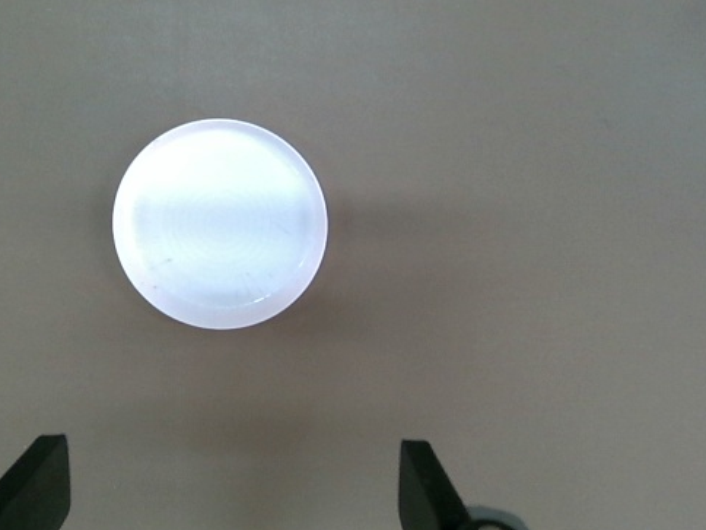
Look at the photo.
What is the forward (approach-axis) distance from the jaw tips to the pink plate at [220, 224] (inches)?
about 13.7 inches
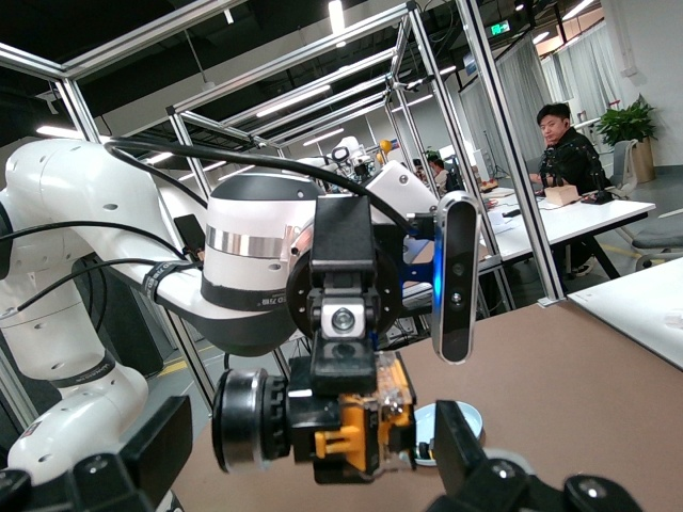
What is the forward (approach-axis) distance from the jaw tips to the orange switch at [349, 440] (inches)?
about 1.0 inches
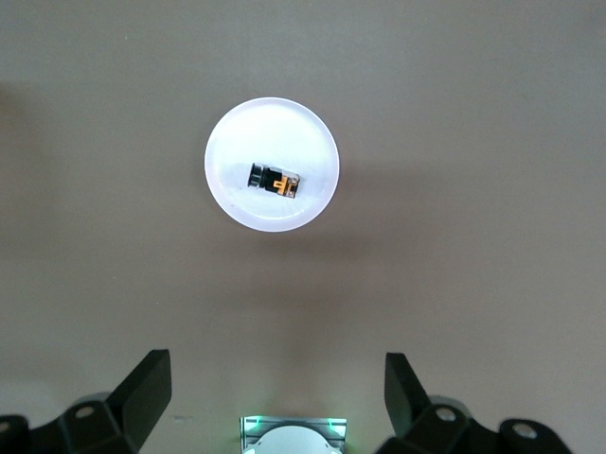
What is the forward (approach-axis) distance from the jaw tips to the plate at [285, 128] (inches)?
about 14.2 inches
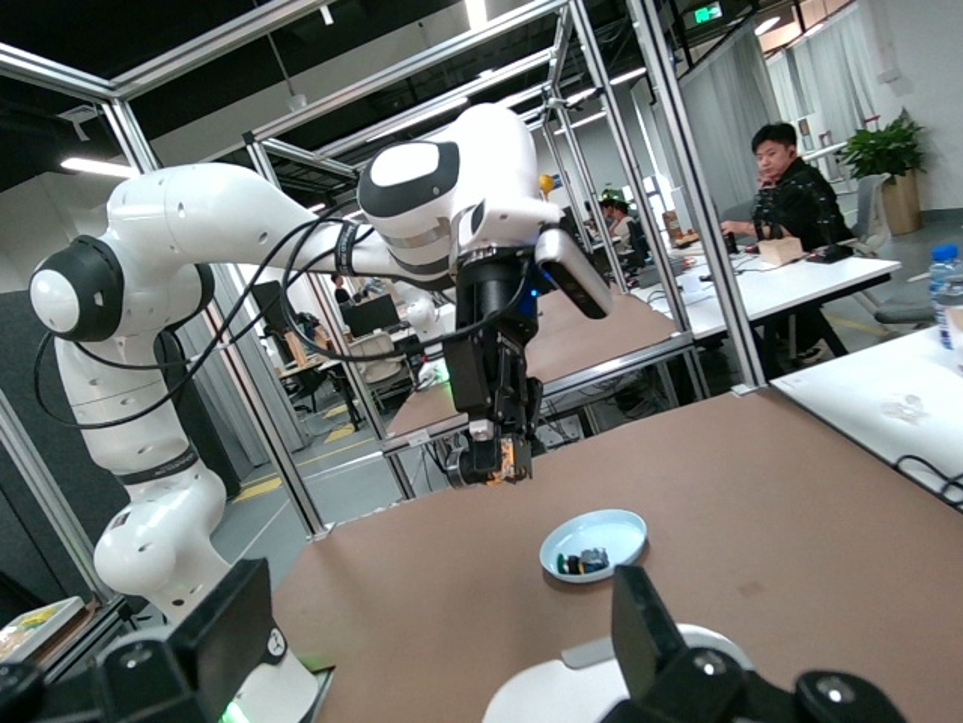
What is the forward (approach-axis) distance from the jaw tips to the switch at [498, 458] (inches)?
about 12.8 inches
